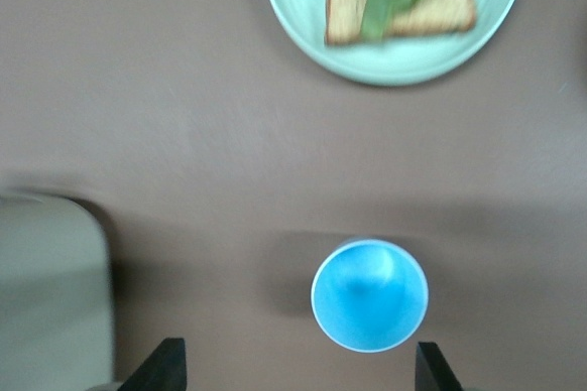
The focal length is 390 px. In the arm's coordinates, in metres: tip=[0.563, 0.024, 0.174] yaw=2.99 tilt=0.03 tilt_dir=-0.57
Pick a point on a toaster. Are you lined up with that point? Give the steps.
Toaster: at (50, 301)
Going straight down, the gripper lands at: (317, 286)
Offset right in the image ≈ -0.184 m
Offset up in the image ≈ -0.003 m
Image right, in the arm's axes = (cos(yaw), sin(yaw)) = (cos(2.99), sin(2.99)) = (-0.989, 0.151)
Image up, in the arm's axes = (-sin(yaw), cos(yaw)) = (-0.151, -0.989)
Move = offset right · image right + offset up · image up = -0.184 · (-0.989, 0.151) + (-0.003) · (-0.151, -0.989) = (0.182, -0.025) m
Goal = tip + move = (0.563, 0.024) + (0.182, -0.025) = (0.745, -0.001) m
Distance to move = √(0.182² + (-0.025)²) = 0.184 m
Lined up (within 0.02 m)? 0.184 ≥ 0.02, so no
